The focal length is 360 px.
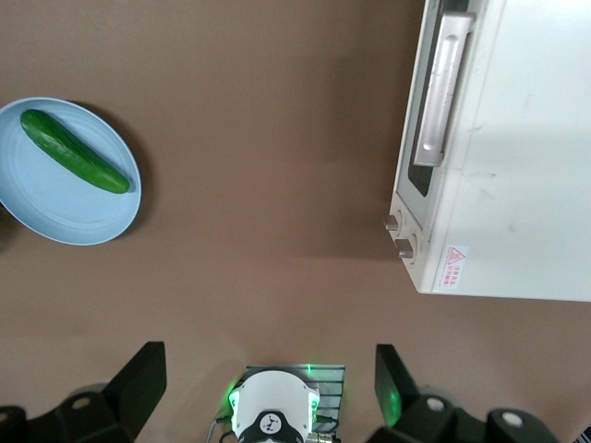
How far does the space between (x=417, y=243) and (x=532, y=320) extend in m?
0.440

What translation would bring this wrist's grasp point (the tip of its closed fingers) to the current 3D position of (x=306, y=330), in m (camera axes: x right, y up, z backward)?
(0.022, -0.156, -0.528)

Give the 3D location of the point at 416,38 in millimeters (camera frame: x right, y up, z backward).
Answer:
(155, 246, -471)

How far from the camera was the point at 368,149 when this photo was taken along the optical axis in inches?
21.06

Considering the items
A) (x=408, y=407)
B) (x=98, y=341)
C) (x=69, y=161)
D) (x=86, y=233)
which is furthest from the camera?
(x=98, y=341)

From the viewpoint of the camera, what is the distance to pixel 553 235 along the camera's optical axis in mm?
364

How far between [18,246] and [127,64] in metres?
0.373

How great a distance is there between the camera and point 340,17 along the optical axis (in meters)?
0.461

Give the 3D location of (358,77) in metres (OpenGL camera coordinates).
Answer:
(0.082, 0.201, -0.492)

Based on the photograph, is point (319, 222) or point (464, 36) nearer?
point (464, 36)

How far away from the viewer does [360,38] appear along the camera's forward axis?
47.1cm

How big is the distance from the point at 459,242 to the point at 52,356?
779 millimetres

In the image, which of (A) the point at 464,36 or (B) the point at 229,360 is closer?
(A) the point at 464,36

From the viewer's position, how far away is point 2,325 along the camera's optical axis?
667mm

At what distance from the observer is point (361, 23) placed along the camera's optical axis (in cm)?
46.4

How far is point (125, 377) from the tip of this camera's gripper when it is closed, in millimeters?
64

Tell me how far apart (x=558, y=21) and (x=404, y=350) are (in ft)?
1.948

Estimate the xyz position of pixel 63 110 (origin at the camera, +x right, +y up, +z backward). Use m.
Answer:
(-0.332, 0.157, -0.494)

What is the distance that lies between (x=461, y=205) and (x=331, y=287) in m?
0.336

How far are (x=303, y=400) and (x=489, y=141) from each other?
0.590 meters

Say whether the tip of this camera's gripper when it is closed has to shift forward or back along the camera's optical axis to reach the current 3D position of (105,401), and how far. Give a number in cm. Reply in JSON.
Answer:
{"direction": "back", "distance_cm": 5.9}

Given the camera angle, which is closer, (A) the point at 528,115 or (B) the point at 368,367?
(A) the point at 528,115

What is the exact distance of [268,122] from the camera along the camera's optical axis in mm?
517

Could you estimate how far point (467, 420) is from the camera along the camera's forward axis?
0.096m

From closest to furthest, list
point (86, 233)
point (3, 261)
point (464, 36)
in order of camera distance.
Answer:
point (464, 36) → point (86, 233) → point (3, 261)

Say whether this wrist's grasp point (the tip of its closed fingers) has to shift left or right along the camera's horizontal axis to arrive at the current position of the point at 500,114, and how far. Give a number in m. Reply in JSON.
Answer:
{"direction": "right", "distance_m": 0.187}

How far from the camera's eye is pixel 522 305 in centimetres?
65.6
